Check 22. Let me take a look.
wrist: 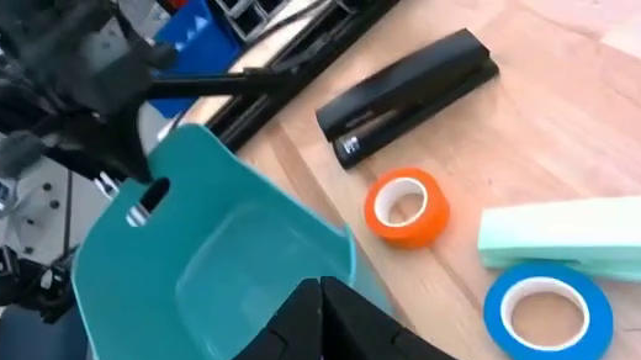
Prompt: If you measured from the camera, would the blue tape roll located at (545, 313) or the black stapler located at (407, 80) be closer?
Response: the blue tape roll

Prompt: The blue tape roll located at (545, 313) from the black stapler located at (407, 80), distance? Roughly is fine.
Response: 201 mm

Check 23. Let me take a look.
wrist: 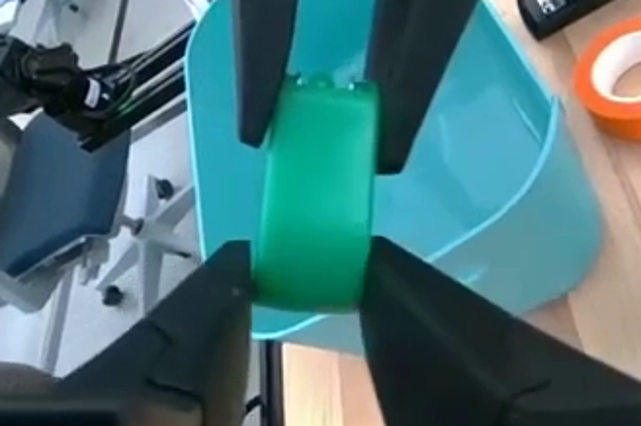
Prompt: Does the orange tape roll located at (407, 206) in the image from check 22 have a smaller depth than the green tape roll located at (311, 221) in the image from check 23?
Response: no

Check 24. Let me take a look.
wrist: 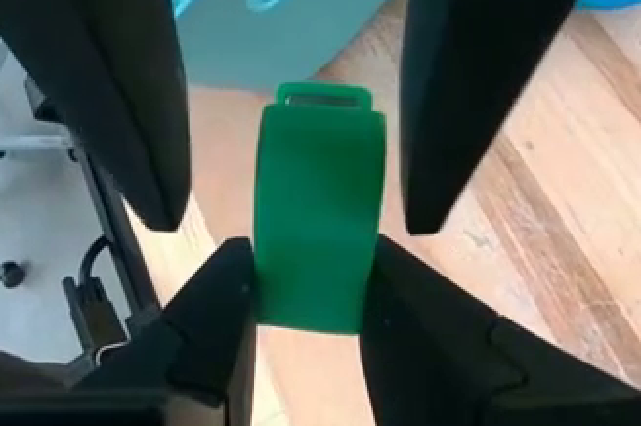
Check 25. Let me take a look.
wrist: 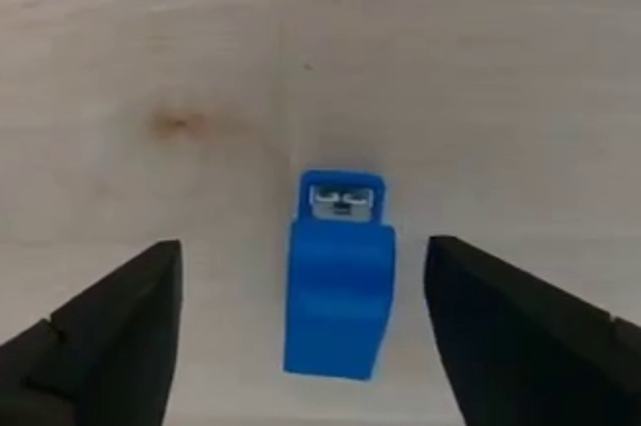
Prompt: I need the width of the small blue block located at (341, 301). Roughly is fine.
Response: 17 mm

